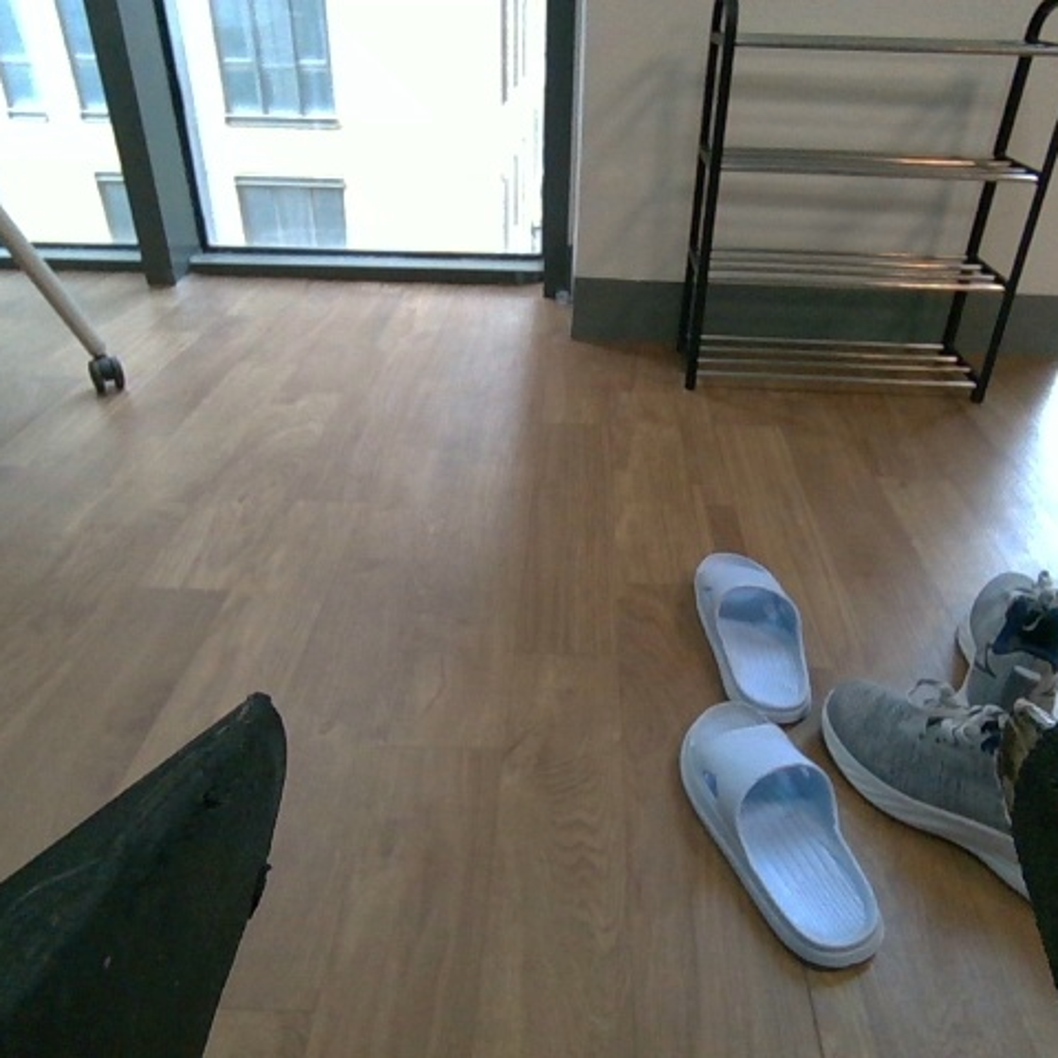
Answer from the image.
[INFO] the angled slide seen at (763, 799) compared to the caster seen at (106, 369), nearer: angled slide
[INFO] the angled slide seen at (763, 799) max extent (centimetres): 22
[INFO] depth of the sneaker seen at (920, 761) (centimetres): 69
